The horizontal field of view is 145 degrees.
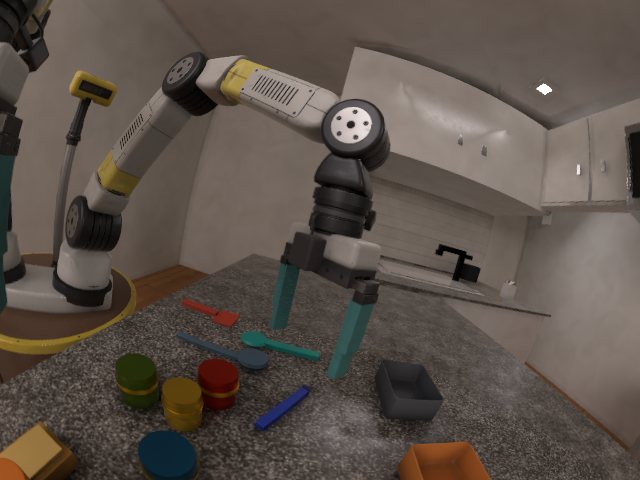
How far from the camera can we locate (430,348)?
660 mm

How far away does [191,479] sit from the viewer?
13.7cm

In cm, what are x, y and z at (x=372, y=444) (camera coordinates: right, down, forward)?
(7.7, 29.9, 27.9)

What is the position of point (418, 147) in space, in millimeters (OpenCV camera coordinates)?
(846, -795, 1959)

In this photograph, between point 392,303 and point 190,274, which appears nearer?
point 392,303

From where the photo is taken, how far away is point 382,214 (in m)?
3.217

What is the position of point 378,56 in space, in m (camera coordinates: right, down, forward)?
(0.548, -1.719, 1.889)

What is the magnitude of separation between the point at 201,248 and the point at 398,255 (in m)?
2.828

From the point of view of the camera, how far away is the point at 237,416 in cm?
28.4

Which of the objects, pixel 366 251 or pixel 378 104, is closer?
pixel 366 251

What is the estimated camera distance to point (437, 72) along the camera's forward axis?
187.7 centimetres

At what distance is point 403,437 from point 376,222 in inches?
119.74

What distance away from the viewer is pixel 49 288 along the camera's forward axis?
1.061 feet

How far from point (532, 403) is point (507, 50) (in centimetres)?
239.6

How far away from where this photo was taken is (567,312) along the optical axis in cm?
204.3

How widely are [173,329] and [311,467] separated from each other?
0.382 m

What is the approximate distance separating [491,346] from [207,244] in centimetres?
360.2

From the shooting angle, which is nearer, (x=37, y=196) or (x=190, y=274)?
(x=37, y=196)

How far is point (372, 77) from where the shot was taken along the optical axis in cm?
191.4

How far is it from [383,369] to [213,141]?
12.437ft

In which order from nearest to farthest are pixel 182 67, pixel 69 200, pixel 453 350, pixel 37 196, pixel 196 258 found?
1. pixel 182 67
2. pixel 453 350
3. pixel 37 196
4. pixel 69 200
5. pixel 196 258

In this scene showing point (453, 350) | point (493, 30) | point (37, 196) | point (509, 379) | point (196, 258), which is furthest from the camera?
point (196, 258)

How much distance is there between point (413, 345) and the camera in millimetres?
665
